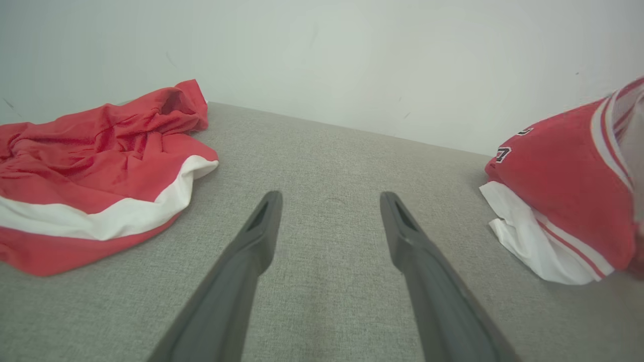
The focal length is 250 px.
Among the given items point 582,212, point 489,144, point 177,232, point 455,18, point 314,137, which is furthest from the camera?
point 489,144

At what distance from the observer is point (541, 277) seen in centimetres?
23.0

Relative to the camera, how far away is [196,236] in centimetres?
19.7

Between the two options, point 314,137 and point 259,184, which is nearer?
point 259,184

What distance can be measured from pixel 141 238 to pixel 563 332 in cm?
35.1

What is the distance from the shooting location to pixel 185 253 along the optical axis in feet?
0.607

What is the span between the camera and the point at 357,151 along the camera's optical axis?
35.9 cm

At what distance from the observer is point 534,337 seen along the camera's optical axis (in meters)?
0.185

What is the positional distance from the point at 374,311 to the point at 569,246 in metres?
0.229

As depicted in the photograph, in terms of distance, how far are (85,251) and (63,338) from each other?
0.183 feet

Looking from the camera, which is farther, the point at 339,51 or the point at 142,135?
the point at 339,51

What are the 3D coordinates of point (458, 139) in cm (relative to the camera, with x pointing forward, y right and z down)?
(66.3, 37.4, -14.6)

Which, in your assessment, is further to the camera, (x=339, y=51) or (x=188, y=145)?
(x=339, y=51)

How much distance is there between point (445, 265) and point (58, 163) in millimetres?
322

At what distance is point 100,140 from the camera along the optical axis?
0.248 meters

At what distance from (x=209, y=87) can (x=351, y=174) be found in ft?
1.586

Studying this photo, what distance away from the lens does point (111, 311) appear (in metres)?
0.147

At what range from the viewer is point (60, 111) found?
60.9cm

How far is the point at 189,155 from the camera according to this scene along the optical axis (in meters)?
0.221

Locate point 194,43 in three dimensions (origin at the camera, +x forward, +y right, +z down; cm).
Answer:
(53.3, -28.7, -33.4)

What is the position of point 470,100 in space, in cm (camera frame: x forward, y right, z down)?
(60.4, 37.2, -23.2)

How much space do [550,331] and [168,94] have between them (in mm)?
446

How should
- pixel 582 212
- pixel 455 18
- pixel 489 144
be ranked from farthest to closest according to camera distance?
1. pixel 489 144
2. pixel 455 18
3. pixel 582 212
